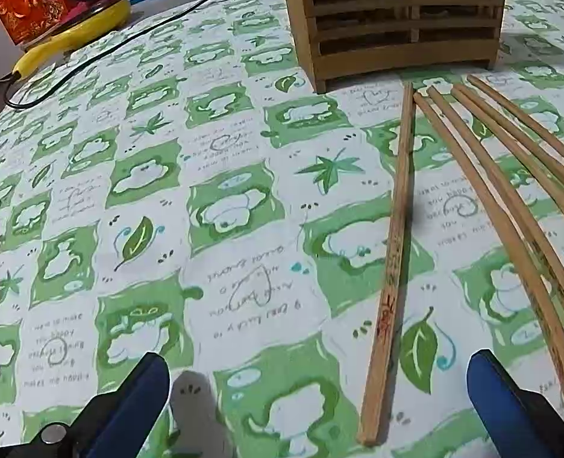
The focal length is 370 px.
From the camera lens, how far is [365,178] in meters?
0.17

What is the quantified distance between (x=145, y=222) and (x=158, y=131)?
7.9cm

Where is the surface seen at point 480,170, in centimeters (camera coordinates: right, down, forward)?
(9.5, -3.0, 15.9)

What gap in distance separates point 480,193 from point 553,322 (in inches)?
2.65

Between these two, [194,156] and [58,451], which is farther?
[194,156]

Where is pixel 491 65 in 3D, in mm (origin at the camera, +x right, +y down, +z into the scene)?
(150, -124, 221)

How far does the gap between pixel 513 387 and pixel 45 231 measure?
23.1 cm

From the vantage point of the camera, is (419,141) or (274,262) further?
(419,141)

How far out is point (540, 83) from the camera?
20.3 cm

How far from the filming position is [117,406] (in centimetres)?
8.0

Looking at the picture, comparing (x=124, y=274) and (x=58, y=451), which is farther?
(x=124, y=274)

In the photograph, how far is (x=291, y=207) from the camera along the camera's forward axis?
16.1 centimetres

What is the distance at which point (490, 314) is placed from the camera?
11.4 centimetres

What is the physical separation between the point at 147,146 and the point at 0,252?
0.390 feet

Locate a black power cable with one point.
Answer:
[125,41]

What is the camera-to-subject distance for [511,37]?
254 mm

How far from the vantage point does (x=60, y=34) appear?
18.30 inches

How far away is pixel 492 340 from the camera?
108mm
